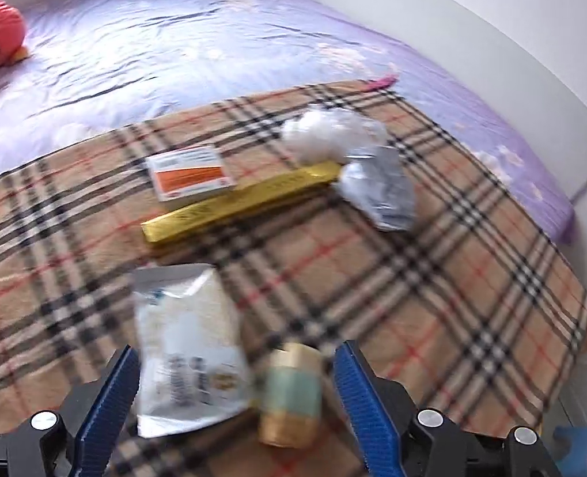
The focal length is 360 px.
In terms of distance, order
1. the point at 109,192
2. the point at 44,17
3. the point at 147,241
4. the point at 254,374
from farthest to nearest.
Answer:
1. the point at 44,17
2. the point at 109,192
3. the point at 147,241
4. the point at 254,374

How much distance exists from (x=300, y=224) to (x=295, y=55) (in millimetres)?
955

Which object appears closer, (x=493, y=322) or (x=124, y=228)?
(x=124, y=228)

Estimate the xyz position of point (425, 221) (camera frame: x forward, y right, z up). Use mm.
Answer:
(275, 109, 15)

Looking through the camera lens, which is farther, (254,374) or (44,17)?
(44,17)

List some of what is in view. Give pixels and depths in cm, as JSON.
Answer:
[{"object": "long gold box", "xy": [239, 211], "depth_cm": 22.6}, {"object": "flat white box", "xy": [190, 173], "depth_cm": 23.0}, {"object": "white plastic wad", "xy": [332, 133], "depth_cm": 26.3}, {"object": "crumpled silver wrapper", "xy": [381, 190], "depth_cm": 23.6}, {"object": "plaid blanket", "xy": [297, 254], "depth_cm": 22.8}, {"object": "white foil pouch", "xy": [185, 346], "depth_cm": 15.8}]

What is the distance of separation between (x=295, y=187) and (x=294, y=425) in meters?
0.158

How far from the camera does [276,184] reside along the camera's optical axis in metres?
0.245

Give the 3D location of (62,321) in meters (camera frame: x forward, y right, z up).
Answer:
(0.163, -0.128, -0.046)

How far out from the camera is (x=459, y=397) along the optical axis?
7.45 inches

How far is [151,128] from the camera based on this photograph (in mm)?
280

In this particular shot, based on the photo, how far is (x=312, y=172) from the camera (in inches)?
10.26

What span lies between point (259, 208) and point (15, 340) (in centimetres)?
17.8

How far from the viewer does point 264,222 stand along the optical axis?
23.8 cm

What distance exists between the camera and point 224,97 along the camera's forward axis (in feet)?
2.517

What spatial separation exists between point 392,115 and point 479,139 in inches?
28.86

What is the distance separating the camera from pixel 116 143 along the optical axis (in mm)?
261

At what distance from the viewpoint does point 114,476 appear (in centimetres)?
12.3
